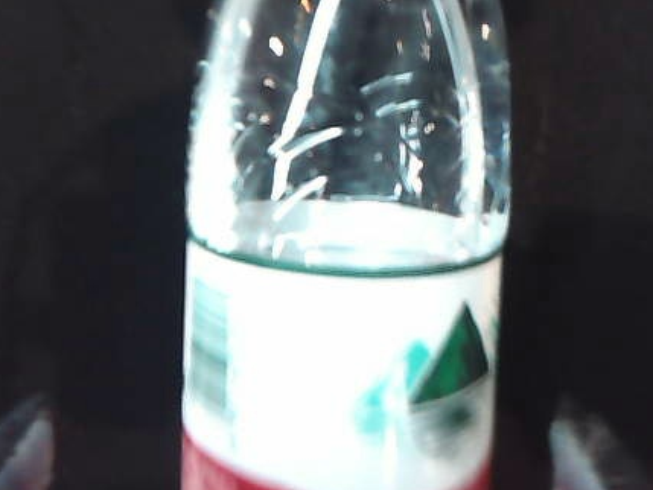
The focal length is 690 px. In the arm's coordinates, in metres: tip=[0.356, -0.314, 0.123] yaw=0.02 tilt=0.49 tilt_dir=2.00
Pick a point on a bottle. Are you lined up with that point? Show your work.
Bottle: pixel (349, 189)
Going straight down, the gripper lands at: (332, 373)
Gap right in the picture ~ 0.000 m
Gap up in the picture ~ 0.028 m
Picture right, in the arm's axes = (cos(yaw), sin(yaw)) = (cos(0.02), sin(0.02)) = (1.000, 0.020)
Picture up, in the arm's axes = (-sin(yaw), cos(yaw)) = (-0.020, 1.000)
Move = gap right * picture right + gap up * picture up = 0.000 * (1.000, 0.020) + 0.028 * (-0.020, 1.000) = (-0.001, 0.028) m
New position = tip + move = (0.356, -0.314) + (-0.001, 0.028) = (0.355, -0.286) m
Length of the move = sqrt((-0.001)**2 + 0.028**2) = 0.028 m
Lined up (within 0.02 m)? 0.028 >= 0.02, so no
